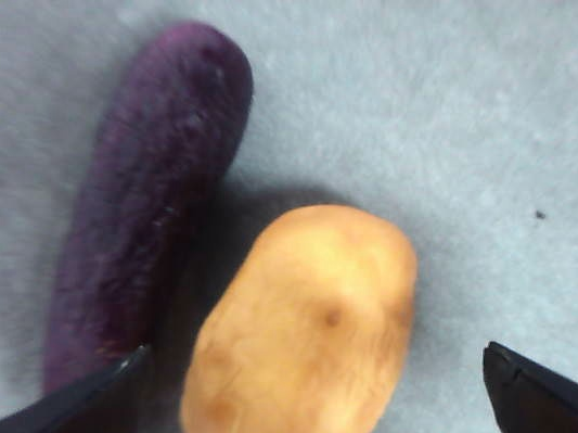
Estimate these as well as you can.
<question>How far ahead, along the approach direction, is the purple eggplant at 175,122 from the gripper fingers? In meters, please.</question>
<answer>0.049 m</answer>
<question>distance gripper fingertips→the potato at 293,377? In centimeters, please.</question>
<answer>0.8 cm</answer>
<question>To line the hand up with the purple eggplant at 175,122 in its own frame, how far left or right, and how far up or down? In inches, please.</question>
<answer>1.8 in to the left, then 2.3 in up</answer>
